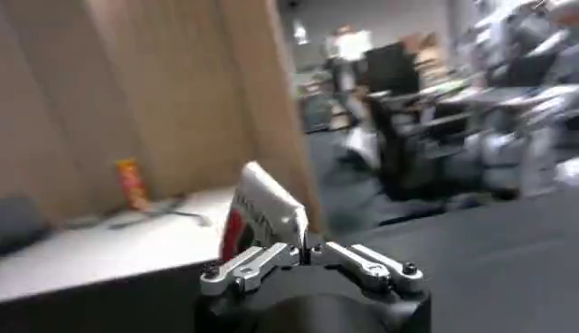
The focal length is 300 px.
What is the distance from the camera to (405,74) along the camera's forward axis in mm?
2349

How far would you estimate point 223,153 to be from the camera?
1451 mm

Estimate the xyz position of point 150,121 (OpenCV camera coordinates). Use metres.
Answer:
(-0.629, -0.207, 1.369)

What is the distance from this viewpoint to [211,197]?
3.967ft

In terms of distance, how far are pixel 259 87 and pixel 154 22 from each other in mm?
549

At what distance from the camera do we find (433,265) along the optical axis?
0.50 metres

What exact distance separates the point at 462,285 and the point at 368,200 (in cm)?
235.0

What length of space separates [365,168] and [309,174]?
2610 millimetres

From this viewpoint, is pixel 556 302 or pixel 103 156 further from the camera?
pixel 103 156

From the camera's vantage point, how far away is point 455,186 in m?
1.64

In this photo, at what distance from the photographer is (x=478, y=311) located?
399mm

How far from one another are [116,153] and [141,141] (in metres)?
0.16

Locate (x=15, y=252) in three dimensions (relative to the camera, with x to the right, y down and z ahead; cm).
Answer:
(-105.5, 33.5, 115.5)

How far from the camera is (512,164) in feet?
8.40

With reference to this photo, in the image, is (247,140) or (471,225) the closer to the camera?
(471,225)

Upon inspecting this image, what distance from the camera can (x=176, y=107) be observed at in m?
1.36

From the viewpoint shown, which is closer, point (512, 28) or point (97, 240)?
point (97, 240)
